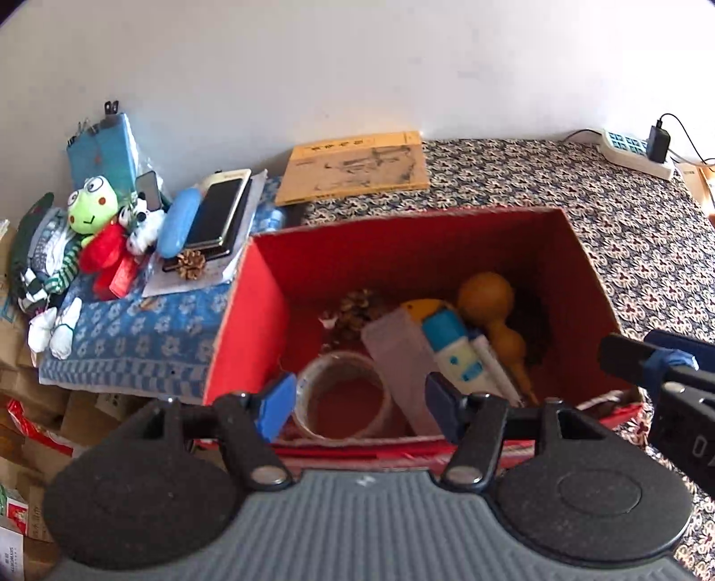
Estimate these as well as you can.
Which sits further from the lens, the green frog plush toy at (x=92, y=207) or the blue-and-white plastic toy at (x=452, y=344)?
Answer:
The green frog plush toy.
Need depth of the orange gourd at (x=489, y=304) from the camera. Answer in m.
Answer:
0.296 metres.
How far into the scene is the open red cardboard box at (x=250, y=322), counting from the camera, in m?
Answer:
0.275 metres.
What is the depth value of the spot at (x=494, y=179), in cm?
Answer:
48.4 centimetres.
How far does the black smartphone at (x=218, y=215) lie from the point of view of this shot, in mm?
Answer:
517 millimetres.
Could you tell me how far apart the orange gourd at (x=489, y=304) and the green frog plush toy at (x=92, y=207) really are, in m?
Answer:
0.725 metres.
